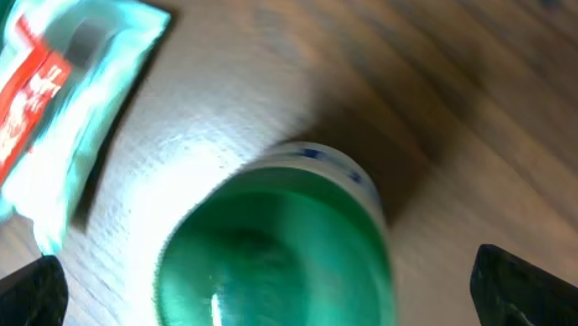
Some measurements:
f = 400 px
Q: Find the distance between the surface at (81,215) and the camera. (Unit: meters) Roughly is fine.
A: about 0.21 meters
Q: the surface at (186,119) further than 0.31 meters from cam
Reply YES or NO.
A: NO
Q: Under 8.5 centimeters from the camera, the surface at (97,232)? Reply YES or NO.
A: NO
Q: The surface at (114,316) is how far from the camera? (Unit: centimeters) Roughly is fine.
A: about 22 centimeters
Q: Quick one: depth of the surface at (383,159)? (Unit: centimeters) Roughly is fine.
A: about 18 centimeters
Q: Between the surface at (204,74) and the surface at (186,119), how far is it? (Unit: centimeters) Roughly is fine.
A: about 2 centimeters
